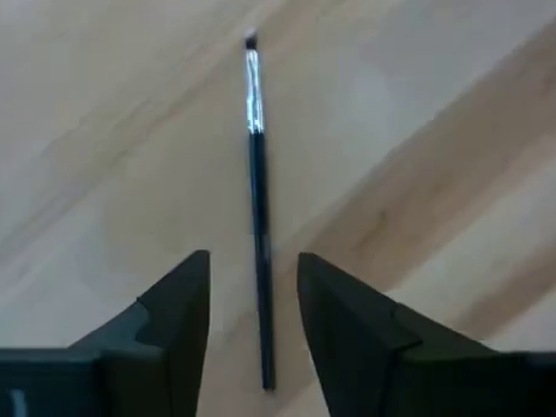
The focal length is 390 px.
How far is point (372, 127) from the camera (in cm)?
15.0
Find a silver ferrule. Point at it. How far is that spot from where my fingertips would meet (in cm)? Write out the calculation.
Where the fingertips would meet: pixel (261, 272), depth ~ 11.0 cm
Silver ferrule: pixel (255, 122), depth ~ 14.9 cm
Forward = object depth - fingertip depth = 14.9 - 11.0 = 3.9 cm
Right of the fingertips ~ 0.1 cm
Down from the fingertips ~ -5.0 cm
Straight-line distance = sqrt(forward**2 + right**2 + down**2) = sqrt(3.9**2 + 0.1**2 + (-5.0)**2) = 6.3 cm
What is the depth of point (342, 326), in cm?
7.7
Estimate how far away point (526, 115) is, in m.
0.150
